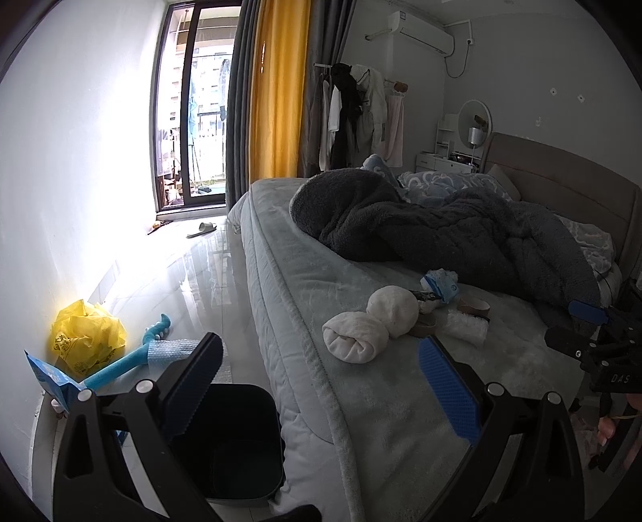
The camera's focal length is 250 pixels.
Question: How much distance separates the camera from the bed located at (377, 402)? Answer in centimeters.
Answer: ~21.8 centimeters.

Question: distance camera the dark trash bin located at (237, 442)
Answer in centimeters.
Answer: ~48.3 centimeters.

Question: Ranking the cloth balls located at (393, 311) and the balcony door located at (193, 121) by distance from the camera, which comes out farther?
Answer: The balcony door.

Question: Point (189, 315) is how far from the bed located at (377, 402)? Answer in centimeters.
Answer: ~95.1 centimeters.

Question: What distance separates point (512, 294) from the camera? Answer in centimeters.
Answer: ~42.2 centimeters.

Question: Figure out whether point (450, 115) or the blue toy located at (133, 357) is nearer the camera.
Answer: The blue toy located at (133, 357).

